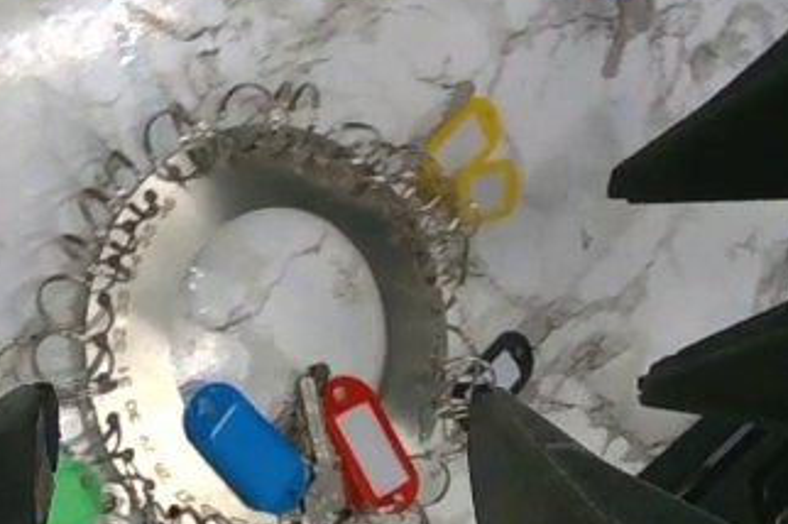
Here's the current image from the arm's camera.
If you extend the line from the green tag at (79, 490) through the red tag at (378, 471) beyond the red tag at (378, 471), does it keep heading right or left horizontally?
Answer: Right
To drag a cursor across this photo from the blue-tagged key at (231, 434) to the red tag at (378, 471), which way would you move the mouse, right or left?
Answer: Right
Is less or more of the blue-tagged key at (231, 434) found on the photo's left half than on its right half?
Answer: More
